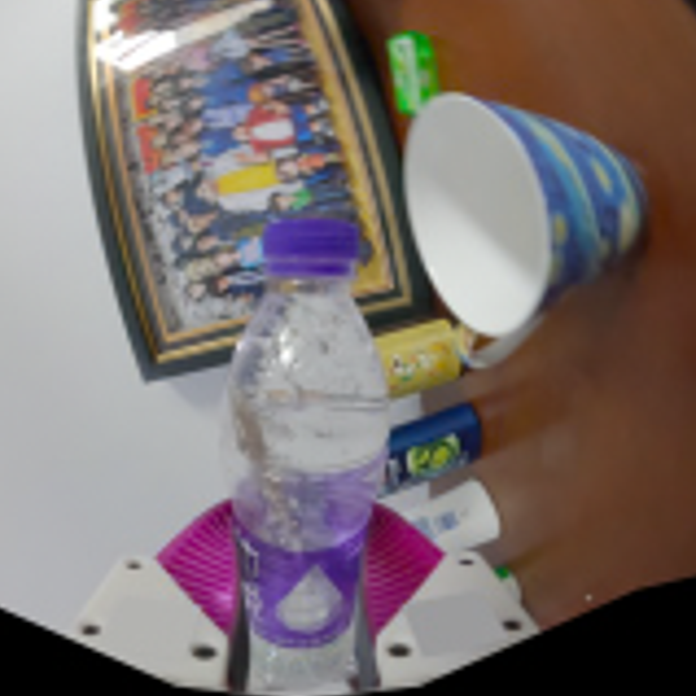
Question: Work out how far point (80, 488) is from the framed group photograph at (247, 129). Measure in millimetres. Reply in plain English.
Answer: 566 mm

Question: How distant is point (24, 146) from point (326, 133)? Measure in millimetres. Reply in plain English.
Answer: roughly 431 mm

Question: Camera-to-framed group photograph at (247, 129) range? Measure in millimetres. Reply in plain English.
Answer: About 354 mm from the camera.

Question: Depth of point (6, 264) from the viewer? Measure in millimetres. Reply in plain English.
Answer: Estimated at 362 mm.

